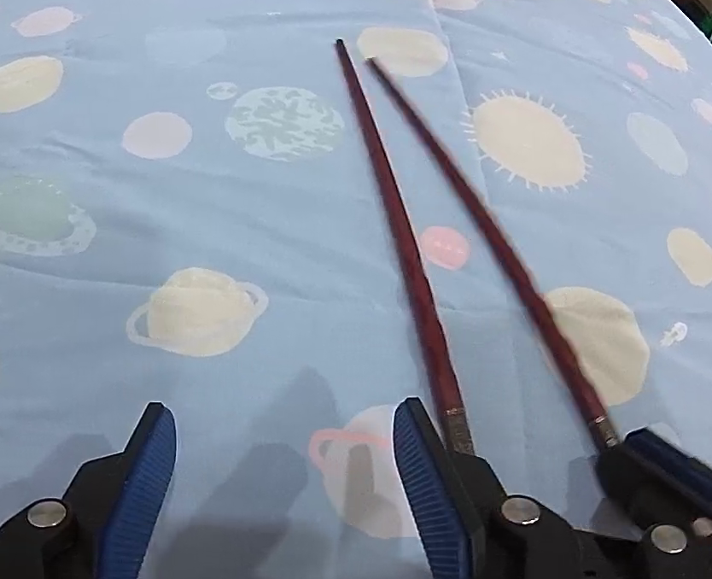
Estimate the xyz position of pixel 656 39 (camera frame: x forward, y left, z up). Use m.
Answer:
(0.366, -0.270, 0.210)

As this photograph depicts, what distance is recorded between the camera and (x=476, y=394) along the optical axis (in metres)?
0.17

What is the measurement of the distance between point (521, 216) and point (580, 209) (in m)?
0.04

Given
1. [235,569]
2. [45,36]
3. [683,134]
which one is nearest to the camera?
[235,569]

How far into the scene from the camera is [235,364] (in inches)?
6.26

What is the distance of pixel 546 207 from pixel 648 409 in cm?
9.7

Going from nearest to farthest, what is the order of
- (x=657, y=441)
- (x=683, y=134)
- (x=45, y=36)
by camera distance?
(x=657, y=441), (x=45, y=36), (x=683, y=134)

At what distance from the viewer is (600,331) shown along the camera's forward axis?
19.1 centimetres

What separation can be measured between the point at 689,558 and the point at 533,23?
344mm

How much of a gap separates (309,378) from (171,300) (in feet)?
0.17

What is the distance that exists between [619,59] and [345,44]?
0.21 m

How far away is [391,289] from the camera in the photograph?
184 mm

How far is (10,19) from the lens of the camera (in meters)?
0.24

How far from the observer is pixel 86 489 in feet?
0.26

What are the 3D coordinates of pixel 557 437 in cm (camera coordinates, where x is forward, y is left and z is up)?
(16.5, -7.0, -5.0)

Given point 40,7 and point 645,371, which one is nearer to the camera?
point 645,371

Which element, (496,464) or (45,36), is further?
(45,36)

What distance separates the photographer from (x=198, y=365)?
157mm

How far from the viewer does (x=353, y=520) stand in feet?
0.46

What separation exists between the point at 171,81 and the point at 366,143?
0.322ft

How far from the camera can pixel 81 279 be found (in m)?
0.16

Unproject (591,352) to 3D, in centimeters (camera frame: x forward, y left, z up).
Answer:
(18.6, -9.0, -2.4)

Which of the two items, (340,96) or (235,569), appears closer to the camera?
(235,569)
